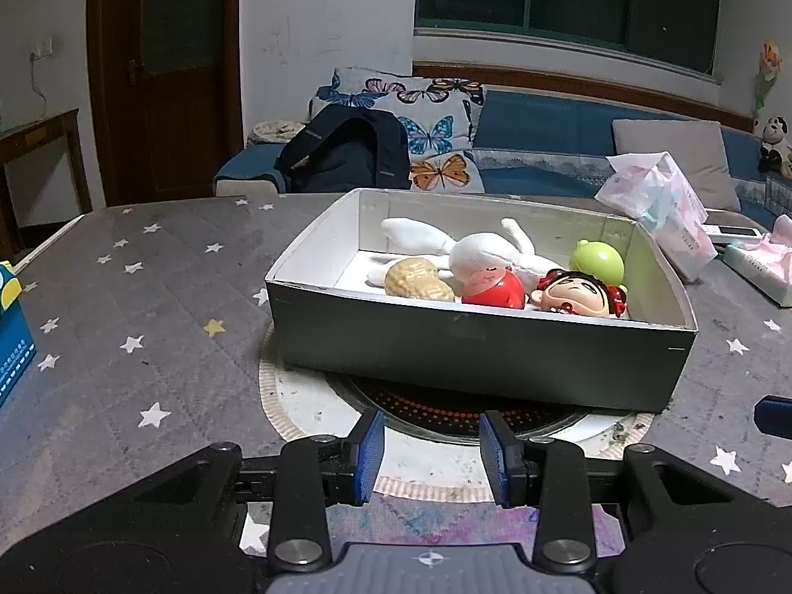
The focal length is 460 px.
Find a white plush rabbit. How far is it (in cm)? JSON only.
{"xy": [468, 256], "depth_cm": 38.0}
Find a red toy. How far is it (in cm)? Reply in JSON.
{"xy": [492, 289], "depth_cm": 32.9}
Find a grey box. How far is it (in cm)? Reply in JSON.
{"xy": [612, 364], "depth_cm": 27.0}
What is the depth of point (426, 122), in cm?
159.8
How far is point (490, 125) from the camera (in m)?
1.84
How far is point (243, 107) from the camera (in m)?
1.84
